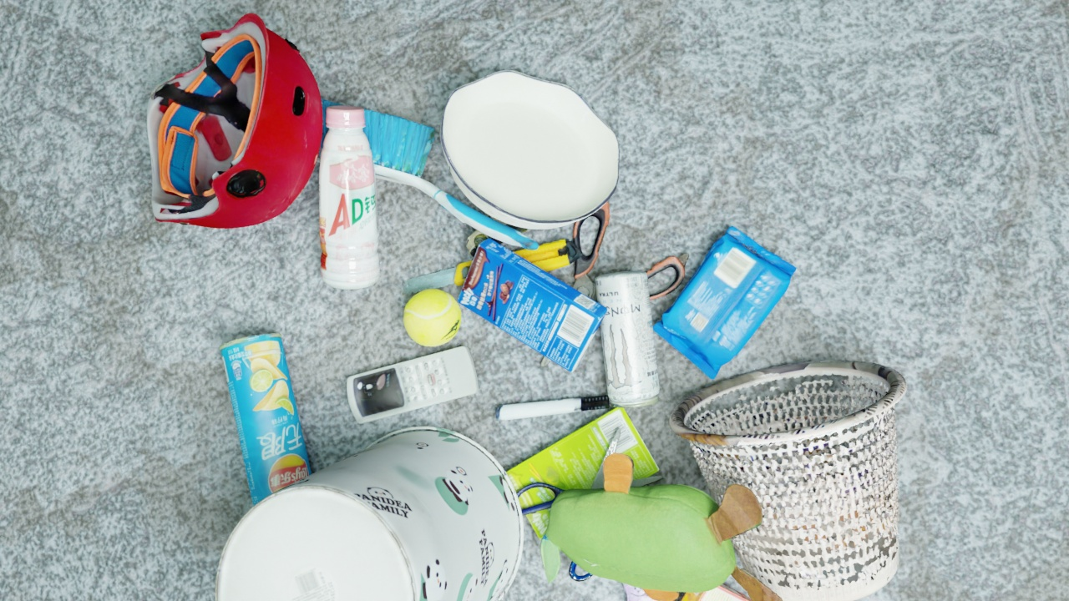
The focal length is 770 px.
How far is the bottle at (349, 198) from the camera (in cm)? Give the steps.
Opposite edges: (342, 106), (351, 289)
Physical size parallel to the image plane: about 20.4 cm
Size in pixels = sqrt((351 - 342)^2 + (289 - 106)^2) = 183 px
Depth = focal length * physical size / size in pixels = 770 * 20.4 / 183 = 85.8 cm
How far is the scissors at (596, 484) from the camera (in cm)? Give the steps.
Opposite edges: (621, 427), (548, 580)
Physical size parallel to the image plane: about 18.6 cm
Size in pixels = sqrt((621 - 548)^2 + (580 - 427)^2) = 170 px
Depth = focal length * physical size / size in pixels = 770 * 18.6 / 170 = 84.2 cm
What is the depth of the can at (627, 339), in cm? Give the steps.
Opposite edges: (622, 271), (636, 407)
Physical size parallel to the image plane: about 15.1 cm
Size in pixels = sqrt((636 - 622)^2 + (407 - 271)^2) = 137 px
Depth = focal length * physical size / size in pixels = 770 * 15.1 / 137 = 84.9 cm
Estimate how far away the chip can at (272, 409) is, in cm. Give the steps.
Opposite edges: (248, 337), (281, 488)
Physical size parallel to the image plane: about 17.5 cm
Size in pixels = sqrt((281 - 248)^2 + (488 - 337)^2) = 155 px
Depth = focal length * physical size / size in pixels = 770 * 17.5 / 155 = 86.9 cm
